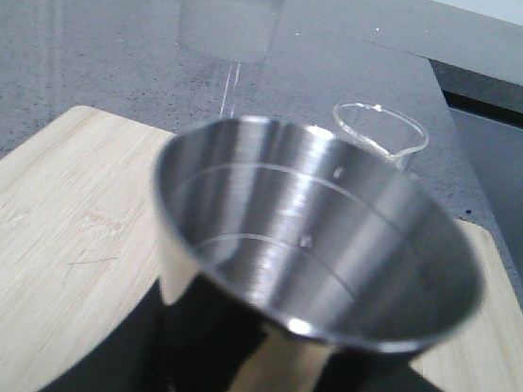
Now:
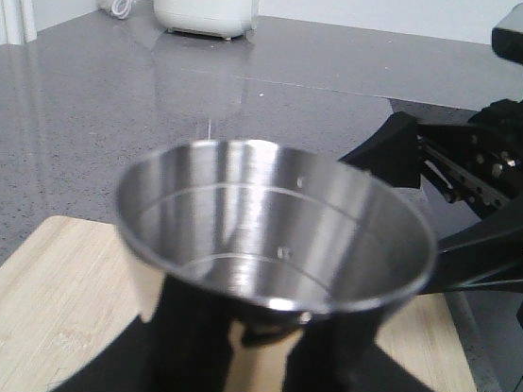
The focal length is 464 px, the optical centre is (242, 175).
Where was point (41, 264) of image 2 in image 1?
[66, 147]
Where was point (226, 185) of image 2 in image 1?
moved
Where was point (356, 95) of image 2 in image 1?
[395, 51]
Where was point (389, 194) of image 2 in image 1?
moved
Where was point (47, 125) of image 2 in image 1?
[73, 25]
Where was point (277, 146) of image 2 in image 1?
moved
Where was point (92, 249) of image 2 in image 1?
[121, 143]
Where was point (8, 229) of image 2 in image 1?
[29, 114]
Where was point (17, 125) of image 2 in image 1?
[41, 19]
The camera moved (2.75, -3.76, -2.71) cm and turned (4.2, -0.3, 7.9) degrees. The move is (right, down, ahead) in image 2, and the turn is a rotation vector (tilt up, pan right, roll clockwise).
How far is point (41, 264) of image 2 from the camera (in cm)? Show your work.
In image 1: (66, 147)
Lens distortion: small
Without the rotation = (66, 147) rotated by (-4.2, 0.3, -7.9) degrees = (69, 205)
Shift in y = 205 - 264 = -59 px
Pixels from centre = 205 - 175 = 30 px
Depth = (focal length * move down - pixels from centre * move ahead) / shift = (464 * (-3.76) - 30 * (-2.71)) / (-59) = (-1744.64 - (-81.3)) / (-59) = -1663.34 / (-59) = 28.2 cm
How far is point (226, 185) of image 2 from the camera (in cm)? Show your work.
In image 1: it moved, so can't triangulate
Depth by eye ~ 9.3 cm
